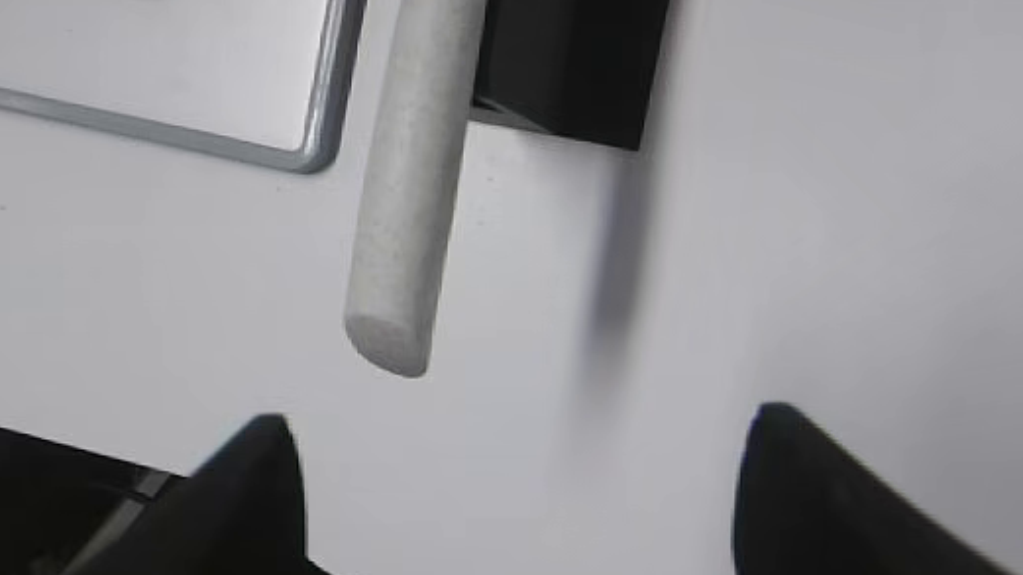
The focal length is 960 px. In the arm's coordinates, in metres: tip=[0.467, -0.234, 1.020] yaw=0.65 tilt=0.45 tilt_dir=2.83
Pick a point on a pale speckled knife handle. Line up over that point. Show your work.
Pale speckled knife handle: at (425, 104)
Where the gripper would land: (682, 312)
Error right in the image ≈ -0.042 m
Error up in the image ≈ 0.058 m
Image right, in the arm's axes = (cos(yaw), sin(yaw)) = (cos(0.65), sin(0.65)) = (0.796, 0.605)
Image up, in the arm's axes = (-sin(yaw), cos(yaw)) = (-0.605, 0.796)
Move = error right × image right + error up × image up = -0.042 × (0.796, 0.605) + 0.058 × (-0.605, 0.796) = (-0.069, 0.021) m
Target = tip + move = (0.467, -0.234) + (-0.069, 0.021) = (0.398, -0.213) m
Length of the move = √((-0.069)² + 0.021²) = 0.072 m
Lined up to begin with (within 0.02 m)? 0.072 ≥ 0.02, so no
